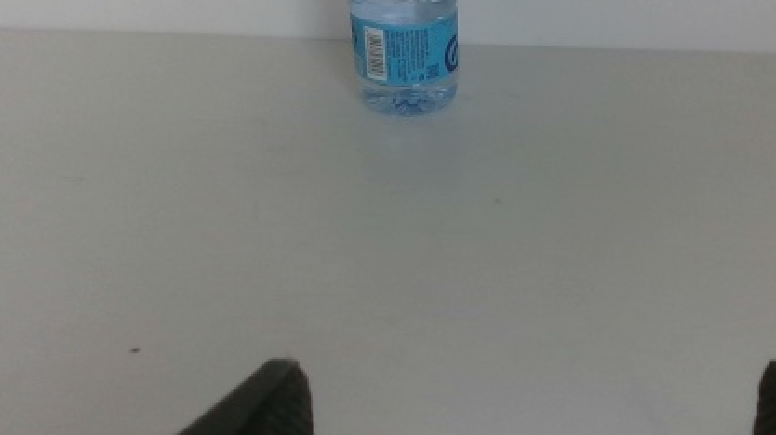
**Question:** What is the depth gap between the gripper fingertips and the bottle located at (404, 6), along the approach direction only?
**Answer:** 15.8 inches.

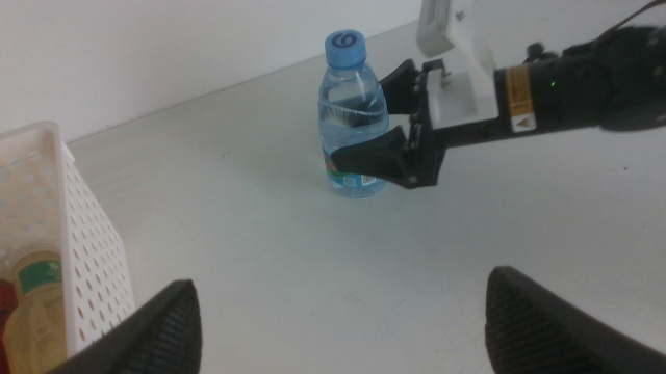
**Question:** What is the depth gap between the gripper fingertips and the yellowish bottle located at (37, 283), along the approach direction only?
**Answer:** 8.9 inches.

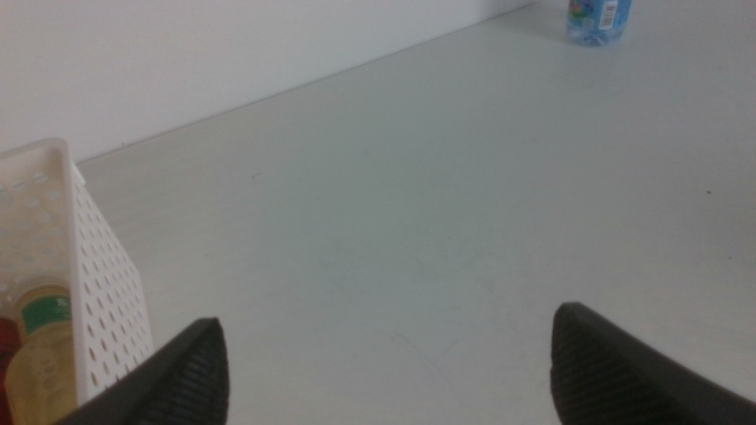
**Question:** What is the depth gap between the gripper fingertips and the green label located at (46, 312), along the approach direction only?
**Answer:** 9.3 inches.

